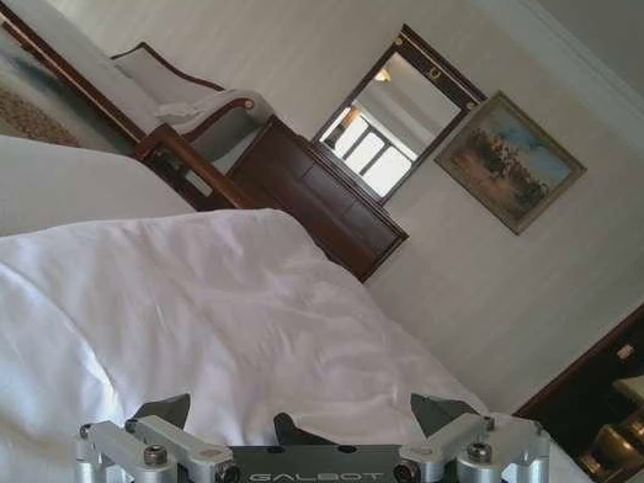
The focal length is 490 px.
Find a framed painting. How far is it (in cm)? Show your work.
Position in the image: (501, 157)
Endpoints: (465, 125), (551, 201)
Span in pixels = √((551 - 465)² + (201 - 125)²) = 115 px
Actual span ≈ 79.7 cm
Depth = focal length · actual span / span in pixels = 490 · 79.7 / 115 = 339.6 cm
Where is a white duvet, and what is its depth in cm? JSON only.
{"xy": [25, 338], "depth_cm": 29.3}
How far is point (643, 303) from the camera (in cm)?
335.5
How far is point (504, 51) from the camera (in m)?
3.238
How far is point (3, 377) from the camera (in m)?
0.269
